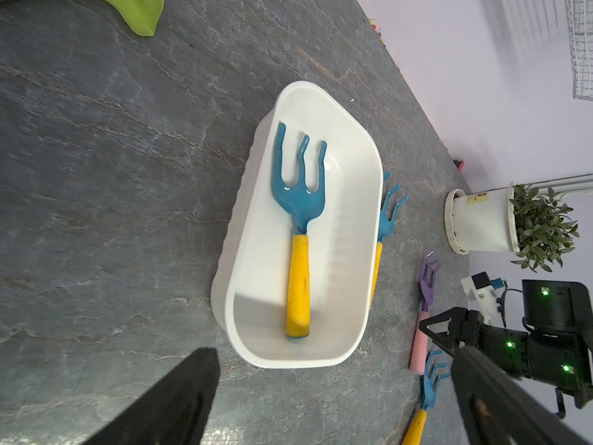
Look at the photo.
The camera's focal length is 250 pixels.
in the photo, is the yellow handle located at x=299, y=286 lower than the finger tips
No.
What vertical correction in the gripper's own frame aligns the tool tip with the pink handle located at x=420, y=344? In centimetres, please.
Shift 30.3 centimeters down.
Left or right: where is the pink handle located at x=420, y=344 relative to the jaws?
Looks like right.
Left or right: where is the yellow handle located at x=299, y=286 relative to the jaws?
Looks like left.
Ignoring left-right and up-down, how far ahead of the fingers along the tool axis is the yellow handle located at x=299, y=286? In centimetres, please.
14.5 centimeters from the fingertips.
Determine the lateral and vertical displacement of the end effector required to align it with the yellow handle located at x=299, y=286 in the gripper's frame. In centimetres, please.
Go 3.3 centimeters left and 9.1 centimeters down.
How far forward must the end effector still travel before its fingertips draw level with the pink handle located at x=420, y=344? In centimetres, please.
Approx. 24.3 centimeters.
